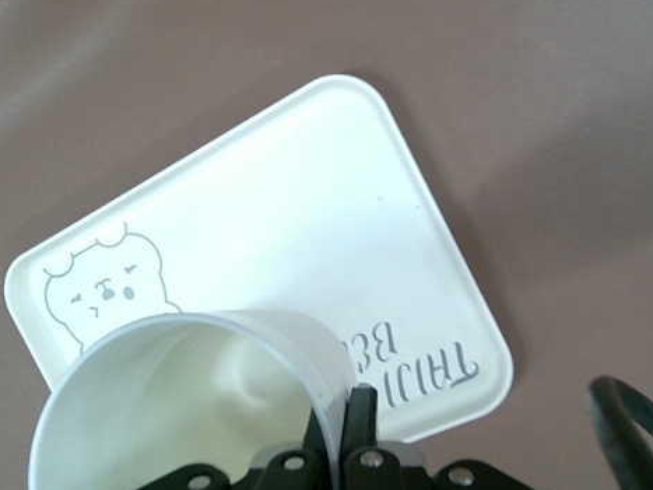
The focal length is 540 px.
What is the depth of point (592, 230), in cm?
30.7
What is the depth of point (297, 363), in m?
0.140
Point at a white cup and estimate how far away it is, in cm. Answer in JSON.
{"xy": [176, 391], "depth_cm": 18.9}
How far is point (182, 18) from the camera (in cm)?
34.1
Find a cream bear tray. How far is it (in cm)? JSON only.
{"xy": [304, 210], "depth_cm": 33.8}
